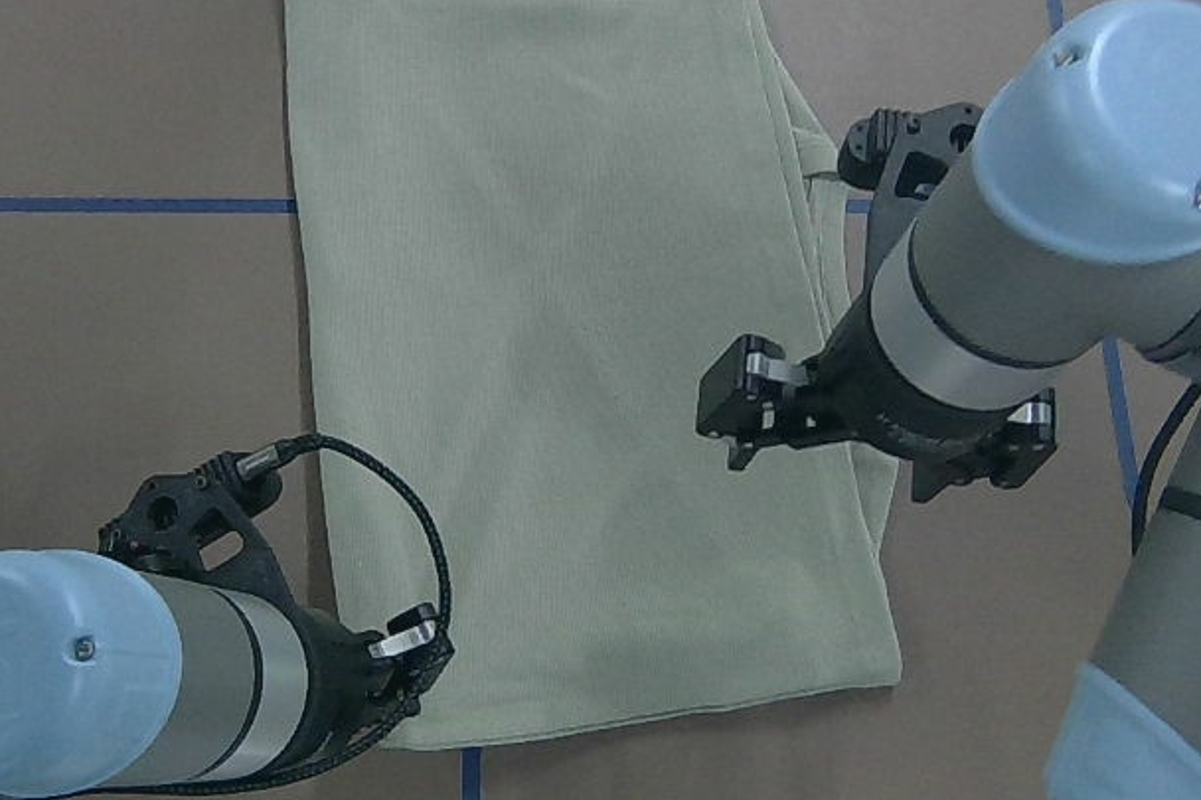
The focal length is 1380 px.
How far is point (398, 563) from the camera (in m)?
0.771
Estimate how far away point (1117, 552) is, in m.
0.823
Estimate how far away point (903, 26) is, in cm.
94.7
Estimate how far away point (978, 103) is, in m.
0.933
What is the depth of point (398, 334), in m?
0.851
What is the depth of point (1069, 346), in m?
0.465
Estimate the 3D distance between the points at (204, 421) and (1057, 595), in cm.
52.2
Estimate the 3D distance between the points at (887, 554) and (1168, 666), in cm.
40.7
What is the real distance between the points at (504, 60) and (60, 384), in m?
0.359
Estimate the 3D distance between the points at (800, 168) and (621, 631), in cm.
32.8
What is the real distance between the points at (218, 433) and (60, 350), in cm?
11.5
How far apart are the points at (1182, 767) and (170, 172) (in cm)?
69.5
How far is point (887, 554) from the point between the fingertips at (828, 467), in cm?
16.4
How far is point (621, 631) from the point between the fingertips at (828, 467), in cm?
17.1
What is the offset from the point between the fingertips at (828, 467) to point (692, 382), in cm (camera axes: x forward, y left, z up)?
17.1, 4.5, 4.1
